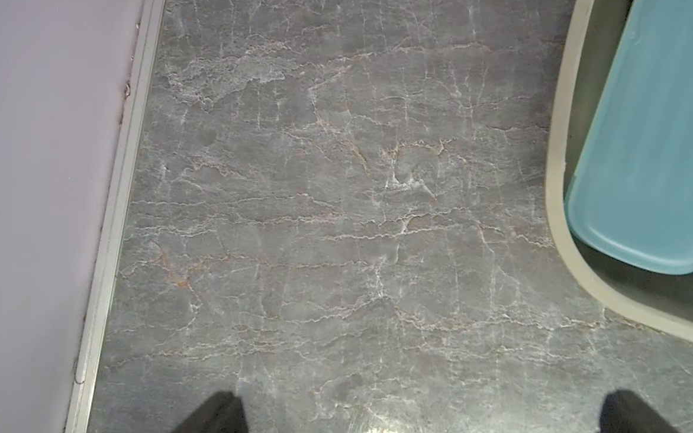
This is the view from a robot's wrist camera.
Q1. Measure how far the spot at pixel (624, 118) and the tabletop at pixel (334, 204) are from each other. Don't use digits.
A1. Eight inches

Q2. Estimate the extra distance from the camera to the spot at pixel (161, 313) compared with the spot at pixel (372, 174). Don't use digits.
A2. Two inches

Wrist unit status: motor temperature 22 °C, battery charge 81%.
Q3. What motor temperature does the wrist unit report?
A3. The reported motor temperature is 22 °C.

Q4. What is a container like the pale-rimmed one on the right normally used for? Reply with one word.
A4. Storage

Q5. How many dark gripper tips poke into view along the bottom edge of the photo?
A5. Two gripper tips

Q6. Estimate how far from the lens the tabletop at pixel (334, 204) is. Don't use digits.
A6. Twelve inches

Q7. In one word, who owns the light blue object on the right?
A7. Unknown

